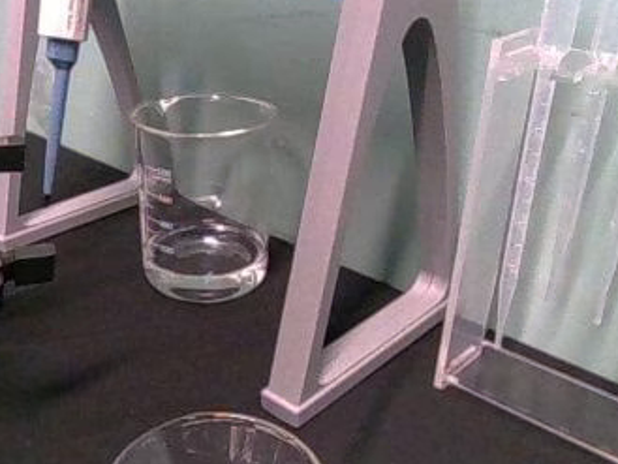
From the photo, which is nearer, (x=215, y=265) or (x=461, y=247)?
(x=461, y=247)

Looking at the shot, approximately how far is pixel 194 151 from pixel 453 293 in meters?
0.166

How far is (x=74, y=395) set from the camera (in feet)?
1.270

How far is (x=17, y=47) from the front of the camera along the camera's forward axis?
1.623ft

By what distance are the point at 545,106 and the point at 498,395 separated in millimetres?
153

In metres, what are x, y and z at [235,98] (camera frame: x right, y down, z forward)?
(-0.051, -0.090, 0.506)

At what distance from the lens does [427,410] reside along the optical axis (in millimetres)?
397

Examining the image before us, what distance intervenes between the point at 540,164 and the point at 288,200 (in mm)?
205

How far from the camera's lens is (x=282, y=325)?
37.5 cm

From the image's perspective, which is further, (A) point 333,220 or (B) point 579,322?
(B) point 579,322

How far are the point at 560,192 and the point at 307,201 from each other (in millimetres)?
144

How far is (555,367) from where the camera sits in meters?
0.442

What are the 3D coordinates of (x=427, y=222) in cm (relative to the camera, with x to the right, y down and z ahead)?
(6.9, -0.5, 45.4)

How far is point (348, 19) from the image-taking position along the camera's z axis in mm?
336

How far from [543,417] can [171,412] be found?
0.629 ft

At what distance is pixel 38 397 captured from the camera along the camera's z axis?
38.3 centimetres

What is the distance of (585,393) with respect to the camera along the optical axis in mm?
409

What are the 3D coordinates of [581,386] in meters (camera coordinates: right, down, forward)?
(0.144, 0.083, 0.413)

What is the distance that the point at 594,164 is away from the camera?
1.317ft

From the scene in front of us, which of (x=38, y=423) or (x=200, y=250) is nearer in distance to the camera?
(x=38, y=423)

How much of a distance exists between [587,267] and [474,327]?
68 mm
